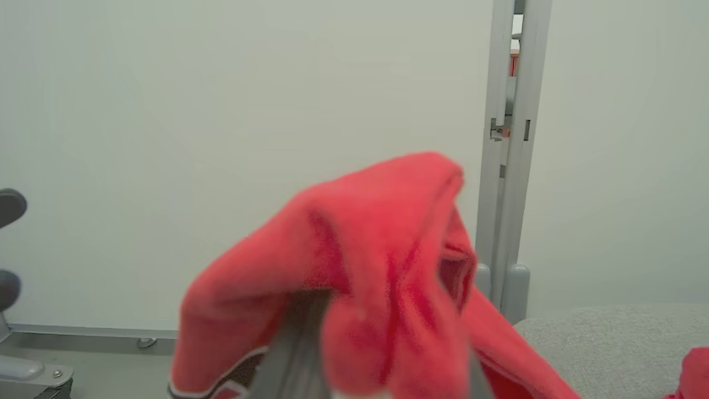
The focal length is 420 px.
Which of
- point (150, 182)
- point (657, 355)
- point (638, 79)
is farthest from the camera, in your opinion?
point (150, 182)

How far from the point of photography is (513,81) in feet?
1.98

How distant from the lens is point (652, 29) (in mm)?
547

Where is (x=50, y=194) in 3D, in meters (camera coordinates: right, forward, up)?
(-0.527, 0.709, 0.009)

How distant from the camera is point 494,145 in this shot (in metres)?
0.64

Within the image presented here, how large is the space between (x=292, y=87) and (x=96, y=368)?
2.214 ft

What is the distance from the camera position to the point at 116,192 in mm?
701

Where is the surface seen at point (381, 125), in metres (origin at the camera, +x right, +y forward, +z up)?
(0.043, 0.634, 0.115)

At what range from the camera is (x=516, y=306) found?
2.357 ft

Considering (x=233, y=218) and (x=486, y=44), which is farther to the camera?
(x=233, y=218)

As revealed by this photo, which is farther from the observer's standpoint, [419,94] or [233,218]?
[233,218]

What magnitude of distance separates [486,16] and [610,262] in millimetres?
453

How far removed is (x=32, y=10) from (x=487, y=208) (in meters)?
0.77

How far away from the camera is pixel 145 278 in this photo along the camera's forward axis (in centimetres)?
76.5

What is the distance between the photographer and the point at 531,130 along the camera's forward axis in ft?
2.04

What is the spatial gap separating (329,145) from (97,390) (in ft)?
2.04

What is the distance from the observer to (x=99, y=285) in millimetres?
776

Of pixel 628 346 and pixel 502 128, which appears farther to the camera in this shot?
pixel 502 128

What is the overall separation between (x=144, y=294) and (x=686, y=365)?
0.79 m

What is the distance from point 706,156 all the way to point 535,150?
10.21 inches

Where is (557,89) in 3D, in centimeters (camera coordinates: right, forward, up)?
(30.0, 59.2, 16.2)

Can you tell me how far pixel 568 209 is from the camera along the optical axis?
66.2cm

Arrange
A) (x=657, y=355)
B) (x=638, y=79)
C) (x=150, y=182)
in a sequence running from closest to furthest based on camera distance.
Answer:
(x=657, y=355) → (x=638, y=79) → (x=150, y=182)
